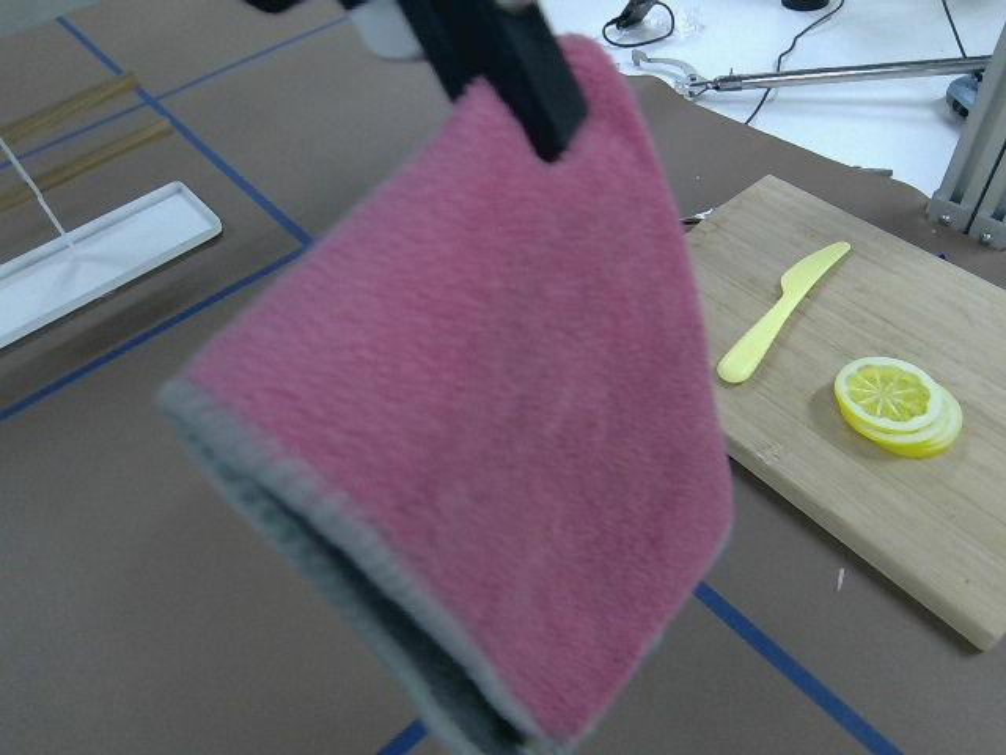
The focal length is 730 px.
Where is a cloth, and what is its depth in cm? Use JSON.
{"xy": [459, 412], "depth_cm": 14.4}
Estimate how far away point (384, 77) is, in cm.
85.8
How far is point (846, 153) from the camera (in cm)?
83.9
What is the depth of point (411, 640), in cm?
15.1
